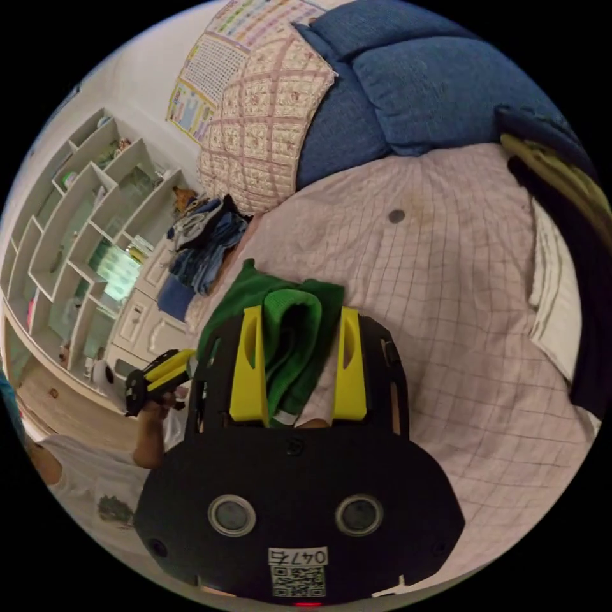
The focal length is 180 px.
### Camera distance of the spot at x=199, y=256 (feet)? Digits only.
4.2

### which is nearer, the spot at x=202, y=233 or the spot at x=157, y=256
spot at x=202, y=233

### Ranking the spot at x=182, y=257 and the spot at x=440, y=419 by distance from the camera, which comes out farther?
spot at x=182, y=257

